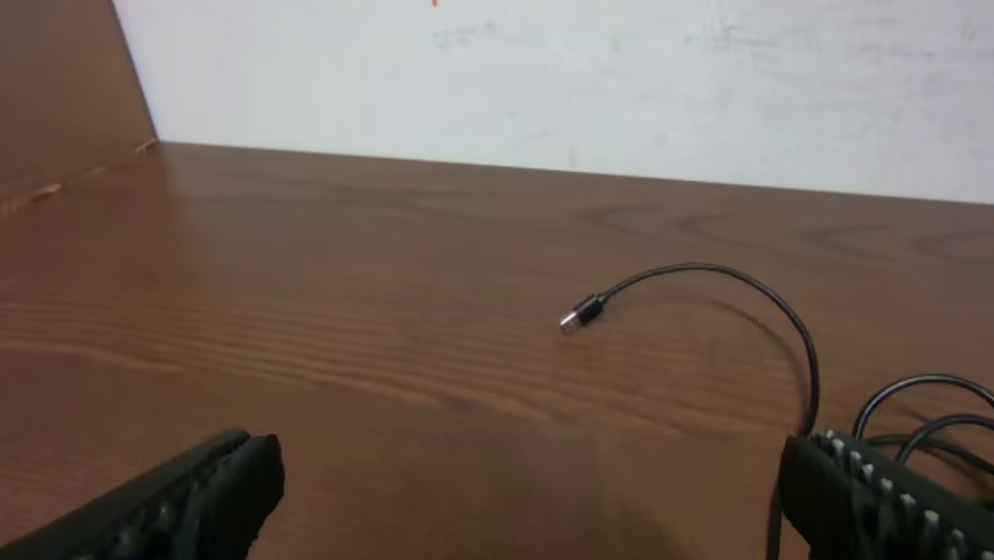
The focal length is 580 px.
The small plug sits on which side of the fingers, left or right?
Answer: Hmm, right.
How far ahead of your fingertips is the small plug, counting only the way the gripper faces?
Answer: About 0.267 m, forward only.
